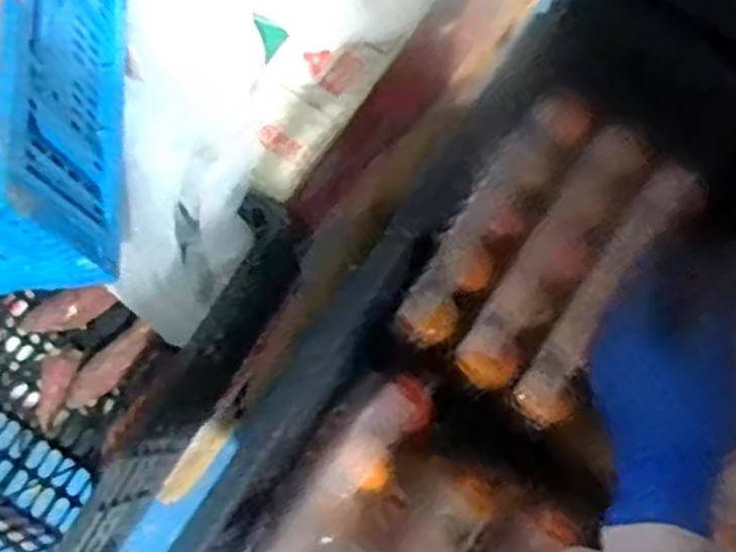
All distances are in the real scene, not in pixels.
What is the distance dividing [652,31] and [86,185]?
0.537 meters

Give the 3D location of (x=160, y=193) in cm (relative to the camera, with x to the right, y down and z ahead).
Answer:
(-22.6, -9.1, 88.2)

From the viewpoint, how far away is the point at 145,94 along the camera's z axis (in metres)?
0.878

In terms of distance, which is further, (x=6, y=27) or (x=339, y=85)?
(x=339, y=85)

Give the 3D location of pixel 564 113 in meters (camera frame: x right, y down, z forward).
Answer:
(0.142, -0.117, 0.574)

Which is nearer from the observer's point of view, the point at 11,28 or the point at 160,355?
the point at 11,28

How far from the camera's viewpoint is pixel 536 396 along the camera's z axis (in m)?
0.535

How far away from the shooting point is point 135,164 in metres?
0.860

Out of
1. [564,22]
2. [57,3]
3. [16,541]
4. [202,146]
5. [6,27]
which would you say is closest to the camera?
[564,22]

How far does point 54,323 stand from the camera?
1095mm

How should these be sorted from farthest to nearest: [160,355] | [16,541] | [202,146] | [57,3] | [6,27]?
[160,355] → [16,541] → [202,146] → [57,3] → [6,27]

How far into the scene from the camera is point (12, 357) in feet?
3.587

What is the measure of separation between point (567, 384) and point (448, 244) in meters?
0.125

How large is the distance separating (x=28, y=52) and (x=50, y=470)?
59.7cm

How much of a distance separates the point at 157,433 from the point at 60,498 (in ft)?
0.536

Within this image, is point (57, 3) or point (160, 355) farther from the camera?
point (160, 355)

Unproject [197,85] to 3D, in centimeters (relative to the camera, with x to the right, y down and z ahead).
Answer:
(-18.8, -21.0, 88.8)

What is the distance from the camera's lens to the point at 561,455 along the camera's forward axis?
63.9 centimetres

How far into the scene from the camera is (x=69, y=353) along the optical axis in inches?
41.57

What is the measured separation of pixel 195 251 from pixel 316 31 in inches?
11.45

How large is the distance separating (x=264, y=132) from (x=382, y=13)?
0.191 metres

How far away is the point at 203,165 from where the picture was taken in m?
0.864

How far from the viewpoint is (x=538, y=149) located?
57.7cm
